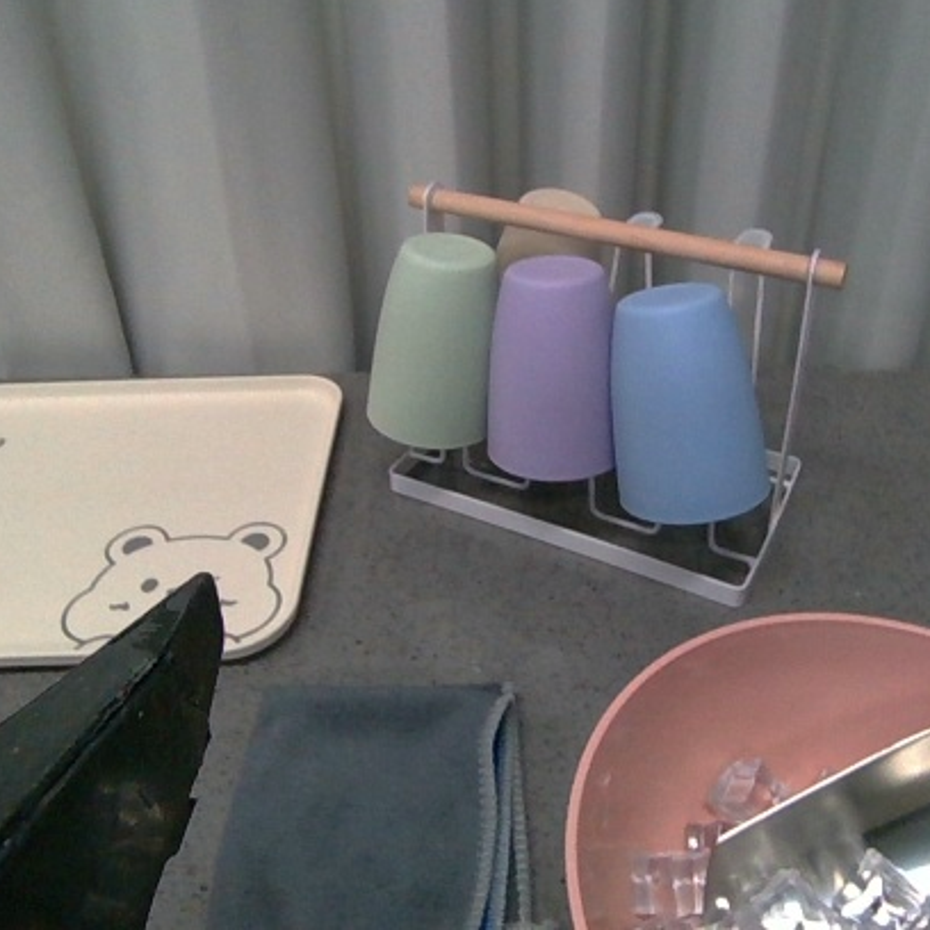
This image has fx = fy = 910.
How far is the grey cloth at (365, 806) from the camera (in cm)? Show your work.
Actual size ≈ 12.2 cm
Edges: (231, 806), (523, 806)
Size in pixels = 523 − 231 = 292 px
Depth = focal length × actual size / size in pixels = 910 × 12.2 / 292 = 38.0 cm
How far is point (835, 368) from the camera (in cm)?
73.2
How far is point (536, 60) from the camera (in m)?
0.631
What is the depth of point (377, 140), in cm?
64.1
